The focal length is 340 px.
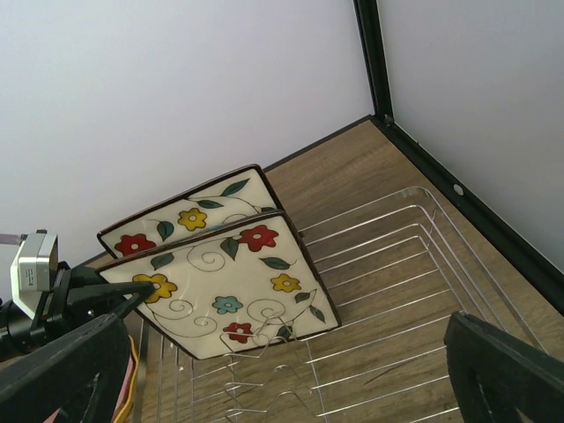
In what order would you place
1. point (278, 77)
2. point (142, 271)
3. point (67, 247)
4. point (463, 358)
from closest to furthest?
point (463, 358) → point (142, 271) → point (278, 77) → point (67, 247)

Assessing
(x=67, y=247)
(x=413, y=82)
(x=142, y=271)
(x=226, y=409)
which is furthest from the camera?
(x=67, y=247)

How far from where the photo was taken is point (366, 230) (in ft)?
1.795

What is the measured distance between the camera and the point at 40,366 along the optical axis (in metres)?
0.065

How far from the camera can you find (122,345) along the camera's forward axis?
0.306ft

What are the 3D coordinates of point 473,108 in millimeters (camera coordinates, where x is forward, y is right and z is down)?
(466, 264, -141)

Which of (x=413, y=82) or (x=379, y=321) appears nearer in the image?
(x=379, y=321)

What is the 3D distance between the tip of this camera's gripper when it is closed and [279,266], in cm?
29.2

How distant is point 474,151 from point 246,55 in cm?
40.9

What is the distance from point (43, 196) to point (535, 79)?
79.4cm

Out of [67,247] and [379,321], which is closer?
[379,321]

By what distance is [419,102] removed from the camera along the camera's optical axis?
0.604 m

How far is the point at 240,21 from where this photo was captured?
569 millimetres

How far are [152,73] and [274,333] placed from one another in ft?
1.530

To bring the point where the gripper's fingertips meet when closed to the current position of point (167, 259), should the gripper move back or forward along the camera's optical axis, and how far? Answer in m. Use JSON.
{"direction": "forward", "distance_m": 0.275}

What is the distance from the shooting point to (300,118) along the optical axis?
720 millimetres

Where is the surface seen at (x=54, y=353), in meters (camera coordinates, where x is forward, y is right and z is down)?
(0.069, -0.046, 0.029)

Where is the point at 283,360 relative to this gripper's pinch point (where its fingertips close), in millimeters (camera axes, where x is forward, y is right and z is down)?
(368, 2, 168)

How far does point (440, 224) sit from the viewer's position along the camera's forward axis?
0.505 meters

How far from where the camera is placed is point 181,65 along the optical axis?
0.586 m

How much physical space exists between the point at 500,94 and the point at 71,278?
52.6 cm

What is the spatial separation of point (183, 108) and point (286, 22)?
9.39 inches

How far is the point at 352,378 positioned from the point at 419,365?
81 mm

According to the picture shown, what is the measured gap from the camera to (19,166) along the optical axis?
614 mm

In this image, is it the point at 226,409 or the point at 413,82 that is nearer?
the point at 226,409

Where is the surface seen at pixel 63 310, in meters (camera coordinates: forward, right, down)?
(0.325, -0.207, 0.095)

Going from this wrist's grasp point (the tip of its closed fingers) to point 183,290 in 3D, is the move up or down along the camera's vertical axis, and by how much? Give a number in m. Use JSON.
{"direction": "down", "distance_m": 0.057}
